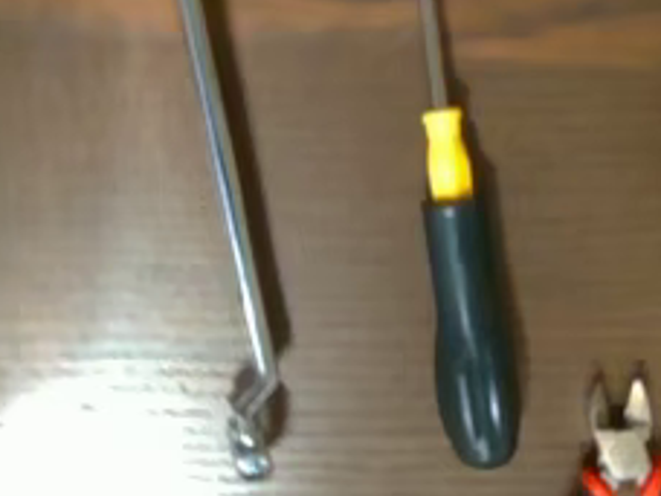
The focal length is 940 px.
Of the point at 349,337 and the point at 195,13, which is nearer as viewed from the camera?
the point at 195,13

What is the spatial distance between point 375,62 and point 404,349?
0.269ft

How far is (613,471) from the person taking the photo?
0.885 ft

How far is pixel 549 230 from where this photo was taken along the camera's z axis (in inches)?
10.43

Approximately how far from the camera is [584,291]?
0.881ft

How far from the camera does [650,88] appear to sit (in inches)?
10.13

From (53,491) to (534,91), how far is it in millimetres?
179

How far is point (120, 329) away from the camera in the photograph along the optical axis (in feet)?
0.88

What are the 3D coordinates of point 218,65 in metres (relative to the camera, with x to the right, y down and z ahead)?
(-0.030, -0.049, 0.255)

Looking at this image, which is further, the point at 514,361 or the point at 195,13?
the point at 514,361

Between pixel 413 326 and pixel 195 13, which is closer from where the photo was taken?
pixel 195 13

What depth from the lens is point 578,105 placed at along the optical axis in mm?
258

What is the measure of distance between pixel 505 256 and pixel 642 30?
73 millimetres

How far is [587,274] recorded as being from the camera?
26.8 centimetres

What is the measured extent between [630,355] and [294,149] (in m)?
0.12

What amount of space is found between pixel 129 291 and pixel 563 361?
0.13 meters

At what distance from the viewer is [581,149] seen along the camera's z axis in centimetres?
26.0

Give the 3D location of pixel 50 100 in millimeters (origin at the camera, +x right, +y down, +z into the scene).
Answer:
(-75, -40, 256)

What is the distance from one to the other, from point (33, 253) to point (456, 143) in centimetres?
12.0

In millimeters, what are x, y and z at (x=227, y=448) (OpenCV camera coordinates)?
(-29, 58, 277)

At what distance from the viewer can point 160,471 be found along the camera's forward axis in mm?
278
